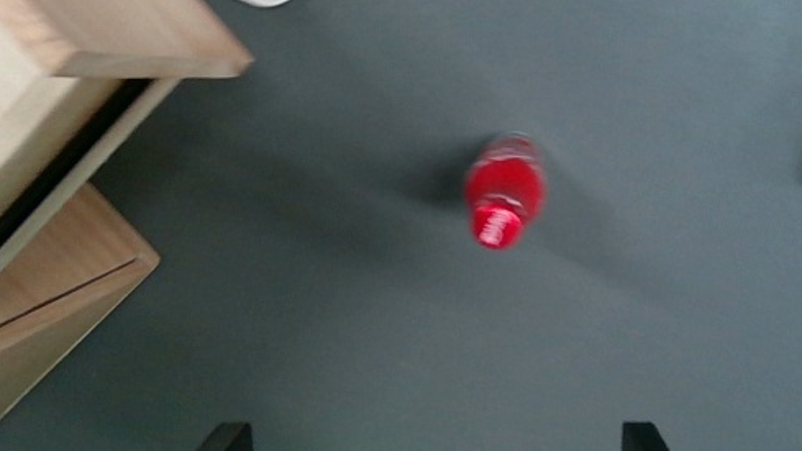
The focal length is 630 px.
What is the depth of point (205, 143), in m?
0.560
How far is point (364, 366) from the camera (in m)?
0.603
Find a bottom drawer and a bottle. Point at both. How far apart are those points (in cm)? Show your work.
Bottom drawer: pixel (36, 300), depth: about 46.0 cm
Bottle: pixel (504, 189), depth: about 37.9 cm
Gap across the image: about 34.8 cm
Depth gap = 46.0 - 37.9 = 8.1 cm
Straight-line distance = sqrt(gap across the image^2 + depth gap^2) = sqrt(34.8^2 + 8.1^2) = 35.7 cm
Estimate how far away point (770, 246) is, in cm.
52.6
